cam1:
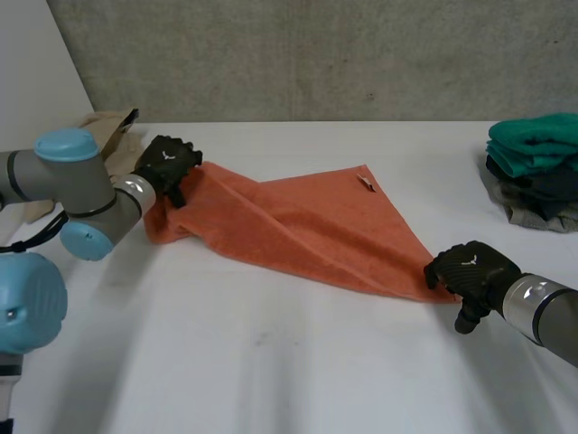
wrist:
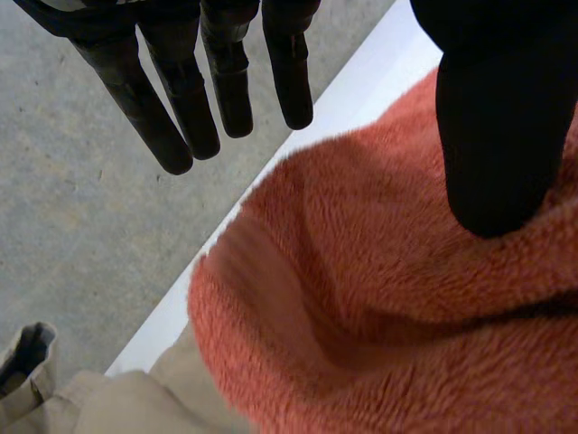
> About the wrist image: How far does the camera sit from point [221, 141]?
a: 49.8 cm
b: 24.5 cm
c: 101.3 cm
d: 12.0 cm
a
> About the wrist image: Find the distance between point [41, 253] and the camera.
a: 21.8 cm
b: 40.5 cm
b
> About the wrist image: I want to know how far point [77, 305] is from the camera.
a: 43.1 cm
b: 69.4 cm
a
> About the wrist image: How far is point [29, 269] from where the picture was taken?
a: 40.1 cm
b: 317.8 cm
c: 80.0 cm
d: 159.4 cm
a
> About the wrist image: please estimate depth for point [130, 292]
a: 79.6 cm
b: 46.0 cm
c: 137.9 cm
b
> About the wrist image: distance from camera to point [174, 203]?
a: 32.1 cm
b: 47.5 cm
b
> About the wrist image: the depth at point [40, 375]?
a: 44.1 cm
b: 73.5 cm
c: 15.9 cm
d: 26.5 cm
d
